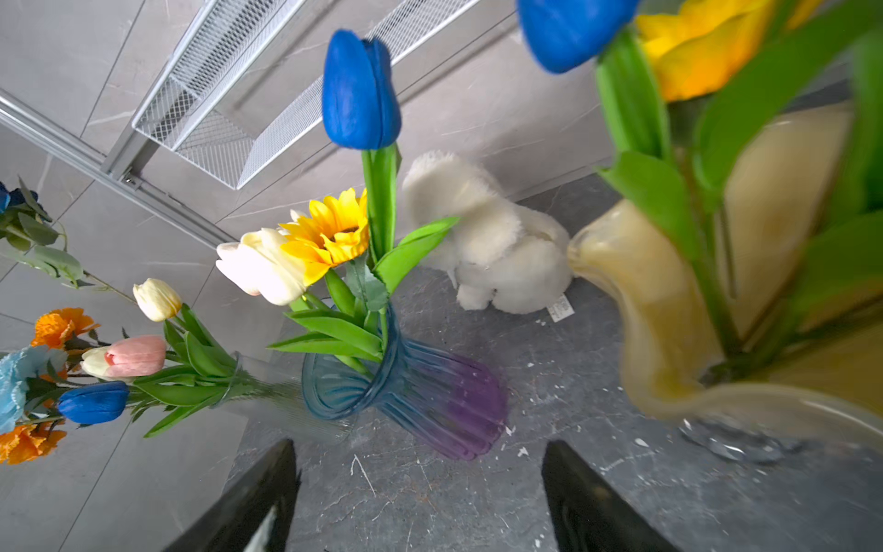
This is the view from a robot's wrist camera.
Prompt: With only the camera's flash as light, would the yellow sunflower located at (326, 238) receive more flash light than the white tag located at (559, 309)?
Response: yes

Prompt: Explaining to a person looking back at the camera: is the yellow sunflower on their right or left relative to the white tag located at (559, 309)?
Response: right

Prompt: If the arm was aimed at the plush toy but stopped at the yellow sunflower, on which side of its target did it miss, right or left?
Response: left

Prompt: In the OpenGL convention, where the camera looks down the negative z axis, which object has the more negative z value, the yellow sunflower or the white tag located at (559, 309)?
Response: the white tag

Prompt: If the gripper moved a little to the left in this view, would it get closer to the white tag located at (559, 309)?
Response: no

